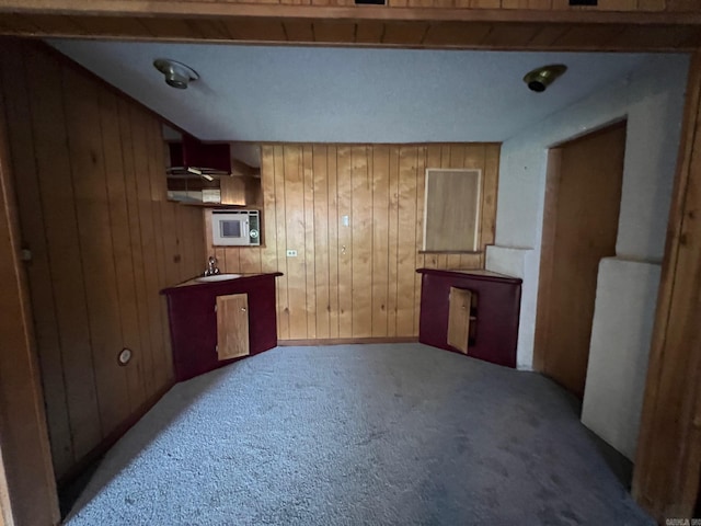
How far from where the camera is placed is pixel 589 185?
6.49 ft

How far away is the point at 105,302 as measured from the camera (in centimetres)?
167

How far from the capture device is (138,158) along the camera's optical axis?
6.43 feet

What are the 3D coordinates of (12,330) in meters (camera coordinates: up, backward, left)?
(-0.26, -1.06, 1.32)

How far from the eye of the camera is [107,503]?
132 cm

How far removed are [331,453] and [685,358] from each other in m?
1.74

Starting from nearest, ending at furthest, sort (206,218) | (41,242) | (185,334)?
(41,242) < (185,334) < (206,218)

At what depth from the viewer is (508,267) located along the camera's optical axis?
2.62m

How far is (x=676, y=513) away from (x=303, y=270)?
2855 millimetres

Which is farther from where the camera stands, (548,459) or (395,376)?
(395,376)

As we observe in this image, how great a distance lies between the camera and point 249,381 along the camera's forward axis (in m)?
2.34

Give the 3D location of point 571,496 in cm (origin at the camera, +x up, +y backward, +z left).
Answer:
(-114, -133, -108)

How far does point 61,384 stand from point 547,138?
3589mm

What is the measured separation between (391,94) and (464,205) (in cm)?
163

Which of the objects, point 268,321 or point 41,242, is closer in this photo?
point 41,242

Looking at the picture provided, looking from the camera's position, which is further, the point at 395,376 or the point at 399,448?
the point at 395,376

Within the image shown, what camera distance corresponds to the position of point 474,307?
2688mm

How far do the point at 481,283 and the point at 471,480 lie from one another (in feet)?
5.39

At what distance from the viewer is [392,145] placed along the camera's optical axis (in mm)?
2887

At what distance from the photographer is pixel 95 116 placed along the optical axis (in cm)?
162

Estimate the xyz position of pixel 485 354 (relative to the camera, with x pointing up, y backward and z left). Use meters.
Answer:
(-0.89, -2.64, -1.32)

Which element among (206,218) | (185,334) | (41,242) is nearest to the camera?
(41,242)

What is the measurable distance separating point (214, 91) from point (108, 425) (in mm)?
2195
